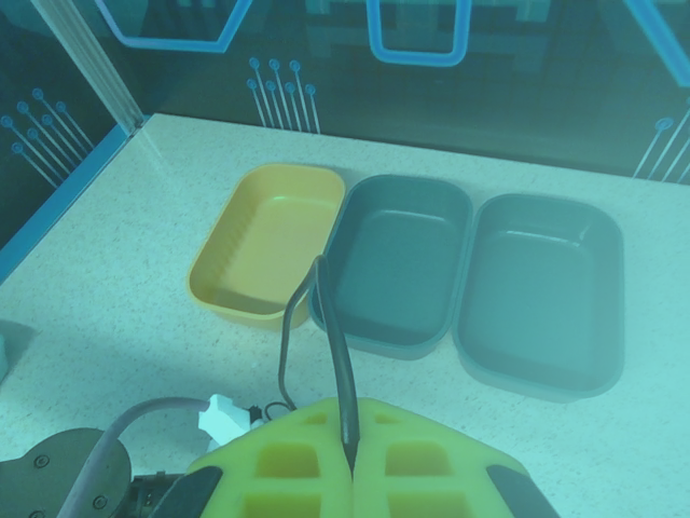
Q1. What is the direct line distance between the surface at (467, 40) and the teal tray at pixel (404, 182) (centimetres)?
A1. 19.6 cm

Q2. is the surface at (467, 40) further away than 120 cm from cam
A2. no

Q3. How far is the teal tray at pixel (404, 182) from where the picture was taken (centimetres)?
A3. 57.7 cm

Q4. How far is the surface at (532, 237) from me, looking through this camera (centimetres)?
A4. 56.1 cm

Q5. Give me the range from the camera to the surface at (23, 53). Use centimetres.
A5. 68.0 cm

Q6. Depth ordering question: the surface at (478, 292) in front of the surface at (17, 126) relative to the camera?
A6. yes

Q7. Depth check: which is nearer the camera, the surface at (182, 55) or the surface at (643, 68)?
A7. the surface at (643, 68)

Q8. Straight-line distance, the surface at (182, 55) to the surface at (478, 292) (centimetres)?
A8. 62.4 cm

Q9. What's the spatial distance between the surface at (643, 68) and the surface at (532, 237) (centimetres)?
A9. 23.2 cm

